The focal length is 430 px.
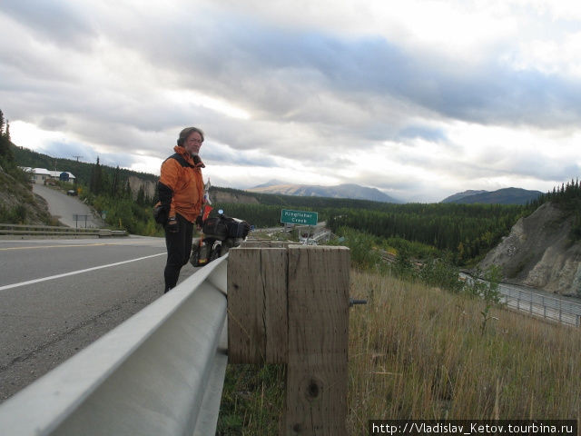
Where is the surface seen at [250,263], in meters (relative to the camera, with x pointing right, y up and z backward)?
(-0.20, -0.22, -2.10)

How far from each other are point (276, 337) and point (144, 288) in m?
4.79

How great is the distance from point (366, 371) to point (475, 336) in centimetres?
203

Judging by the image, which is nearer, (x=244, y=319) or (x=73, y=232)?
(x=244, y=319)

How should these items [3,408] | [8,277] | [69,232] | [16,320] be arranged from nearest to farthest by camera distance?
[3,408] < [16,320] < [8,277] < [69,232]

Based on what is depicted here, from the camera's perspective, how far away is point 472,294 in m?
9.47

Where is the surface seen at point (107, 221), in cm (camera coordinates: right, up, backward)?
(-2649, -46, -6238)

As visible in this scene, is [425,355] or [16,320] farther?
[16,320]

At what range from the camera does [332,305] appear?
2.07m

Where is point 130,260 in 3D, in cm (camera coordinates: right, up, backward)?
(-386, -102, -1038)

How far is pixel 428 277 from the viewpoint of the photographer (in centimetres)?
1076

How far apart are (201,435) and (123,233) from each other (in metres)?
45.5

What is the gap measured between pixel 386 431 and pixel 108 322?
10.2ft

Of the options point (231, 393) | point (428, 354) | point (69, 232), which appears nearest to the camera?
point (231, 393)

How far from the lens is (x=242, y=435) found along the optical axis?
2.07 metres

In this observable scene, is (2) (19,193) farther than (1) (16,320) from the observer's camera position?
Yes

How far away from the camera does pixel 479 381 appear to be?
8.91 ft

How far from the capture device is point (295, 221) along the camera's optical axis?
15.5 meters

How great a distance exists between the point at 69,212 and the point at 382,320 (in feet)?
236

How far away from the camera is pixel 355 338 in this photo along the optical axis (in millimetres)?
3639

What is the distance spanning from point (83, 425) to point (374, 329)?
3264 mm

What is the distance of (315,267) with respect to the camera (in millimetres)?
2074

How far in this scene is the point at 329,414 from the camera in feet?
6.64
